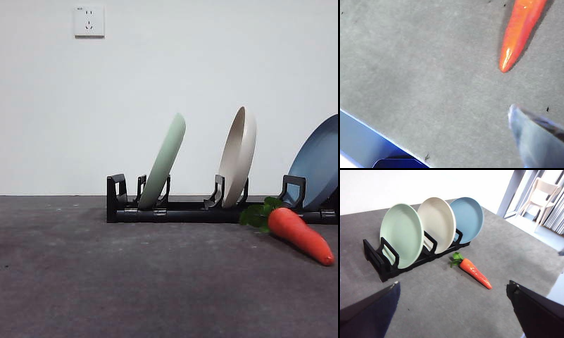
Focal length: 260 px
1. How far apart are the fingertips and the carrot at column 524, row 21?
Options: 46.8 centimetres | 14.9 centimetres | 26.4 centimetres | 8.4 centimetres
26.4 centimetres
